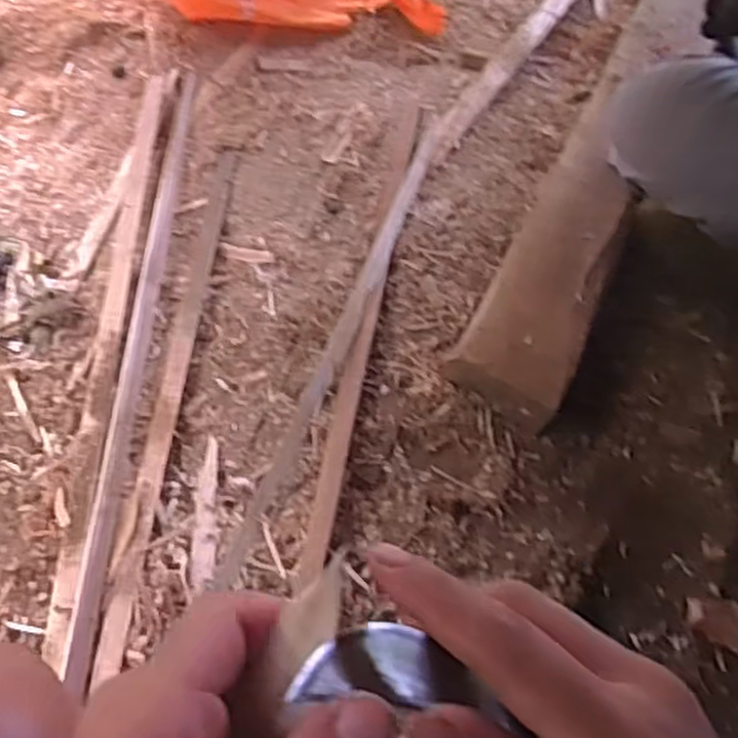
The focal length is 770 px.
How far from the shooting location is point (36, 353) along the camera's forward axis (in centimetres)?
83.3

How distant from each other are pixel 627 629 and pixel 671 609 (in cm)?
5.1

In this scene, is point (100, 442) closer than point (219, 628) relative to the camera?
No

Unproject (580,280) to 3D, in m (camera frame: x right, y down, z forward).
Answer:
(0.237, -0.103, 0.906)

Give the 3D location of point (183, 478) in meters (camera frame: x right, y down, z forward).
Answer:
(-0.194, 0.113, 0.796)

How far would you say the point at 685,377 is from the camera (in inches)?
38.04

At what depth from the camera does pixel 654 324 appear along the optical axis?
3.090 ft

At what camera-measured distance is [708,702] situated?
2.645ft

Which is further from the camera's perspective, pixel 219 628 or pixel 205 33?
pixel 205 33

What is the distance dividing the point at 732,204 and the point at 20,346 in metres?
0.80

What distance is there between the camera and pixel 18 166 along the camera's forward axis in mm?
967

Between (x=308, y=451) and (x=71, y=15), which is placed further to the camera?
(x=71, y=15)

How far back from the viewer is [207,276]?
0.92m

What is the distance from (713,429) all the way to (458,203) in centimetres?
40.0

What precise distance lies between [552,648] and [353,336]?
2.197 ft

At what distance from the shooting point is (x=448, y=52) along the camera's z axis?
1.21m

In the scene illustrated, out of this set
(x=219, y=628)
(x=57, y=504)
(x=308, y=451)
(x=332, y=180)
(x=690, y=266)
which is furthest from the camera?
(x=332, y=180)

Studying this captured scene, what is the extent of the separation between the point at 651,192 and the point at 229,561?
2.114ft

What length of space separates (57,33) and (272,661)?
109.4 cm

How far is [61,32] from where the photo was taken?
1.06 metres

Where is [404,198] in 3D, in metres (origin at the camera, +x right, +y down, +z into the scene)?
(0.046, -0.225, 1.009)

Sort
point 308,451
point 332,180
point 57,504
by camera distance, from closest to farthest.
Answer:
1. point 57,504
2. point 308,451
3. point 332,180

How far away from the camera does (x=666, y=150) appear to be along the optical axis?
0.92 meters
